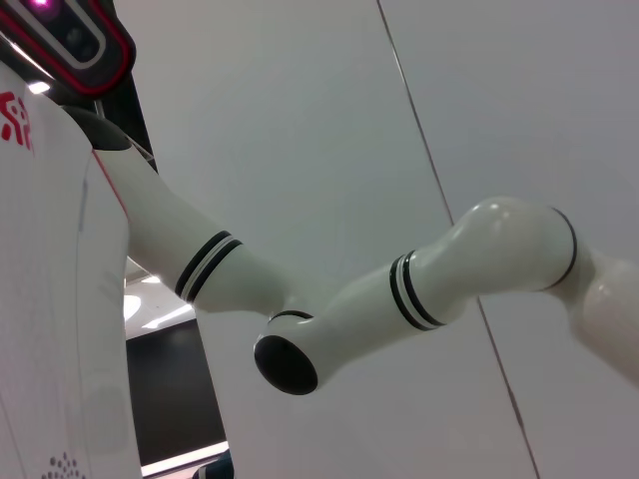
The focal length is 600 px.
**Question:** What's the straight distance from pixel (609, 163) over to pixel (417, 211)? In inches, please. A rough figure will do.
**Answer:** 11

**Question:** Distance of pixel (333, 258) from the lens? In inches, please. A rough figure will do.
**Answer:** 36

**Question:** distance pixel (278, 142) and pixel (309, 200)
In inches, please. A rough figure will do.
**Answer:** 4

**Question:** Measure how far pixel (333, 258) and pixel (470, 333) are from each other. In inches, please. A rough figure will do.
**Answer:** 9

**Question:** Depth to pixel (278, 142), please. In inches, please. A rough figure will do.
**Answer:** 38

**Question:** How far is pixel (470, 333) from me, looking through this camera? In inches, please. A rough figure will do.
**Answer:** 34

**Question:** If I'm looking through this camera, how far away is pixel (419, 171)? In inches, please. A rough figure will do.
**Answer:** 36

